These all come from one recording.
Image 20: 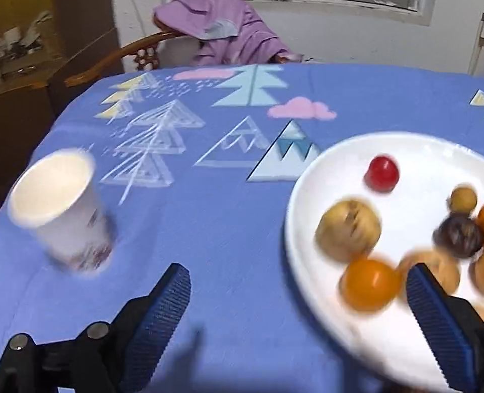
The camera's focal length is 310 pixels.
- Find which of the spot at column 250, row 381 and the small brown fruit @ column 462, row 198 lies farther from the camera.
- The small brown fruit @ column 462, row 198.
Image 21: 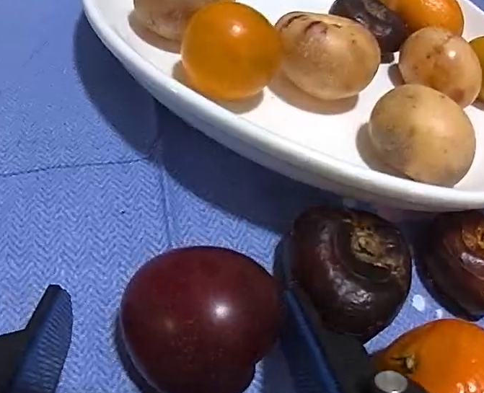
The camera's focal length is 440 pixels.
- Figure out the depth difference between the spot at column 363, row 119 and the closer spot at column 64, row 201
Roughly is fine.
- 5 cm.
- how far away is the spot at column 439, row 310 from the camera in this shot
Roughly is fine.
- 15 cm.
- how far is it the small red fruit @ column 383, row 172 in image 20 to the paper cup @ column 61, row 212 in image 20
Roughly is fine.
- 26 cm.
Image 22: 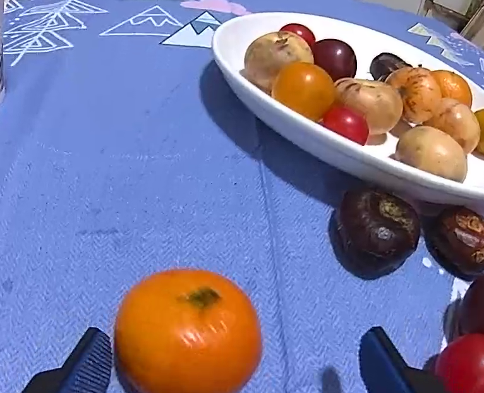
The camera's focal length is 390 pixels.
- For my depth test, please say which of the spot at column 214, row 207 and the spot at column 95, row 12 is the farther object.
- The spot at column 95, row 12.
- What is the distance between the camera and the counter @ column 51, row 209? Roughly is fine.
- 17 cm.
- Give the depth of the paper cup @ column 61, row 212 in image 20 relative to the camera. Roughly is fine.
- 18 cm.
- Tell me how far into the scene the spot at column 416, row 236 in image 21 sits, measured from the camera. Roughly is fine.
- 16 cm.
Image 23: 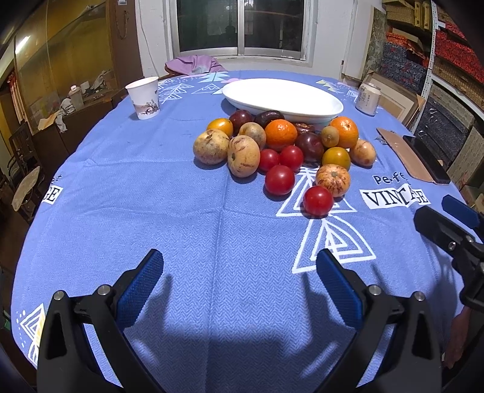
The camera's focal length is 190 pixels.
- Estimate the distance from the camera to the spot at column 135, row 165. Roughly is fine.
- 23 cm.
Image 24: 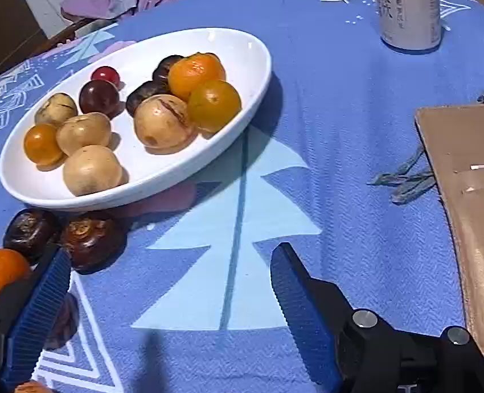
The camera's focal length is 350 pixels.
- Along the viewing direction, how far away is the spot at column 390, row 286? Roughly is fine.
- 15 cm.
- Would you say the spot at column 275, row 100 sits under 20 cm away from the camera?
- No.
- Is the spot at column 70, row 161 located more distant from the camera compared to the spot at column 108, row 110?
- No.
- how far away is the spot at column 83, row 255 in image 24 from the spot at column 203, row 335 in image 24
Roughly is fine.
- 9 cm.
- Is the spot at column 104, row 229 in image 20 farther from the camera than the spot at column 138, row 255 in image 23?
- Yes.
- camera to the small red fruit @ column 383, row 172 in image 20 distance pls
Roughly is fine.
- 25 cm.
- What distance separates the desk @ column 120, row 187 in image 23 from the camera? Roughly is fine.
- 20 cm.
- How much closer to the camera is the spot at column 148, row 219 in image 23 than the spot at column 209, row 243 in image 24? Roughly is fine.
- 3 cm.
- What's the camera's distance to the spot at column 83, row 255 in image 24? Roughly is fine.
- 19 cm.
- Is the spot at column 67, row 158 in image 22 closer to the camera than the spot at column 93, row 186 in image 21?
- No.
